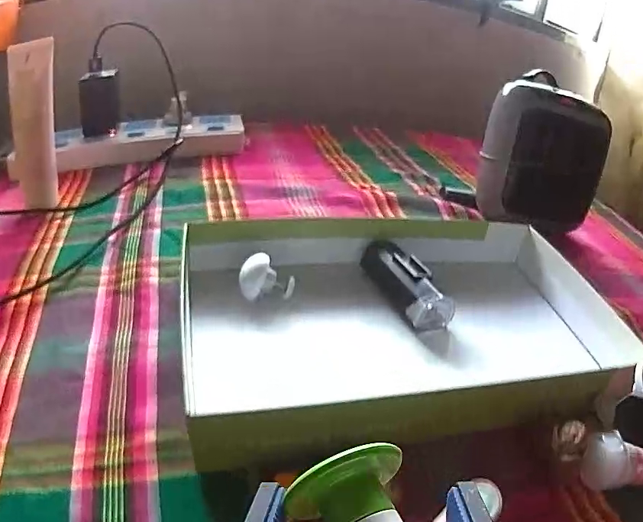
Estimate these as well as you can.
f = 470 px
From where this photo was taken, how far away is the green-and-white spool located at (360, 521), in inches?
approx. 3.7 inches

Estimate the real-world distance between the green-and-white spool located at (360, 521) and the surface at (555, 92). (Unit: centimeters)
approx. 38.2 centimeters

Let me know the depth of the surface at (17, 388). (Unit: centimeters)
approx. 19.7 centimeters

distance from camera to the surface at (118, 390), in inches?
approx. 8.0 inches

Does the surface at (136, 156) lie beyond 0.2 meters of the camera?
yes

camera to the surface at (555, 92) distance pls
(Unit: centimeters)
approx. 35.3 centimeters

